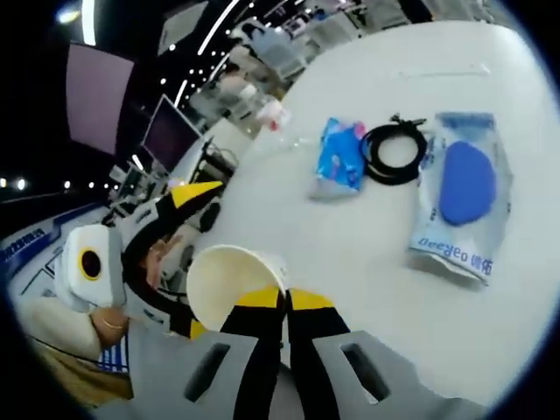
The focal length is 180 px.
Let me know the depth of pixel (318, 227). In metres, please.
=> About 0.262 m.
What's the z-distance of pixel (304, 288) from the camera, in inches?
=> About 8.9 in.
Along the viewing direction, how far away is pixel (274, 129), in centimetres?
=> About 37.8 cm.
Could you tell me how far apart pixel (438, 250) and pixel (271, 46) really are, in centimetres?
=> About 252.7 cm.
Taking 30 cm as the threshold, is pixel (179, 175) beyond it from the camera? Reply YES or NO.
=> YES.
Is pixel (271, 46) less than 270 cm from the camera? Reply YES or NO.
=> YES.
